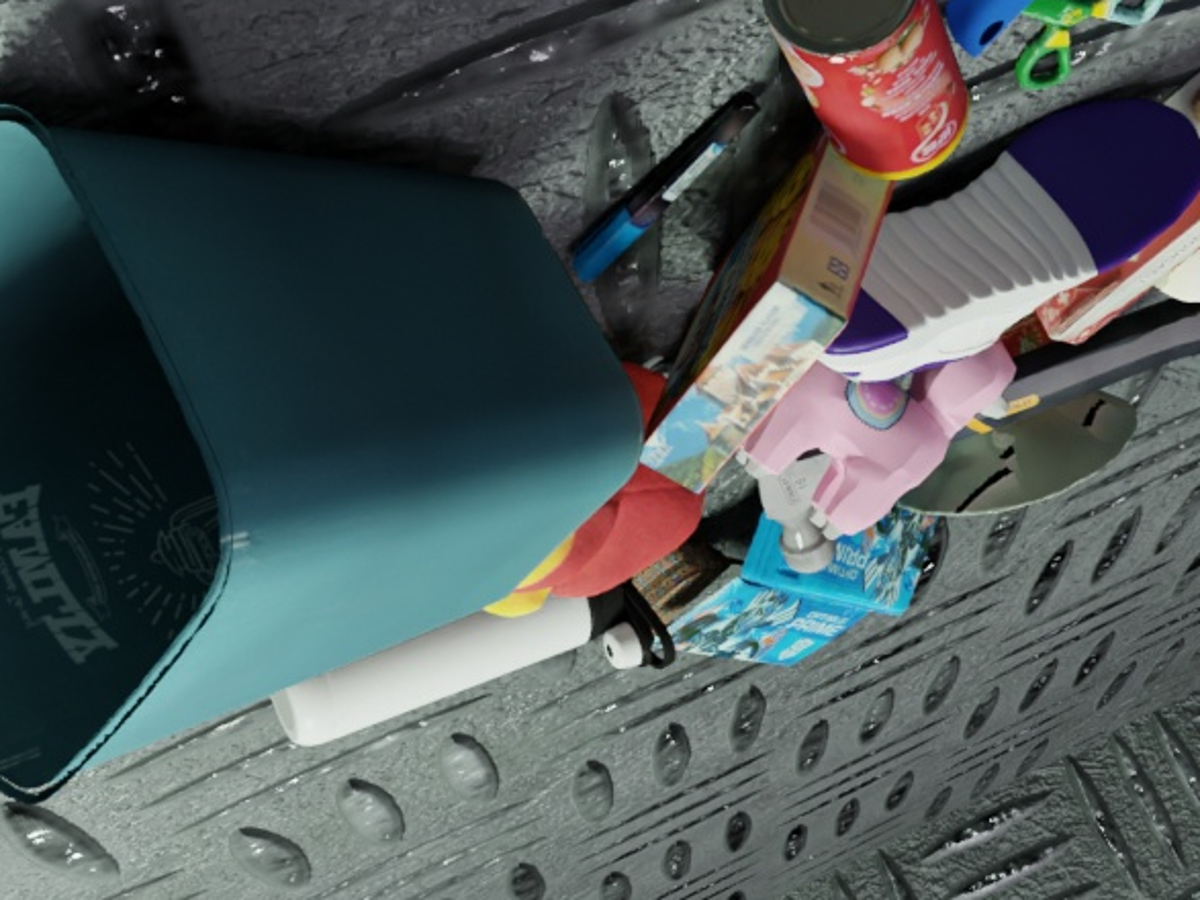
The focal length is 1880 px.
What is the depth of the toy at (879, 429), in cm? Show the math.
Opposite edges: (997, 342), (816, 531)
True size parallel to the image plane ~ 15.3 cm
Size in pixels = sqrt((997 - 816)**2 + (531 - 342)**2) = 262 px
Distance from the camera = focal length * true size / size in pixels = 1880 * 15.3 / 262 = 109.8 cm
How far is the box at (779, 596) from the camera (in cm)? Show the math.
Opposite edges: (639, 579), (930, 570)
True size parallel to the image plane ~ 20.9 cm
Size in pixels = sqrt((930 - 639)**2 + (579 - 570)**2) = 291 px
Distance from the camera = focal length * true size / size in pixels = 1880 * 20.9 / 291 = 135.0 cm
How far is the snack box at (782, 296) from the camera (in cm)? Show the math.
Opposite edges: (869, 172), (653, 471)
True size parallel to the image plane ~ 17.4 cm
Size in pixels = sqrt((869 - 653)**2 + (471 - 172)**2) = 369 px
Distance from the camera = focal length * true size / size in pixels = 1880 * 17.4 / 369 = 88.7 cm
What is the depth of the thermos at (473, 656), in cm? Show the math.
Opposite edges: (274, 707), (661, 620)
True size parallel to the image plane ~ 24.3 cm
Size in pixels = sqrt((661 - 274)**2 + (707 - 620)**2) = 397 px
Distance from the camera = focal length * true size / size in pixels = 1880 * 24.3 / 397 = 115.1 cm
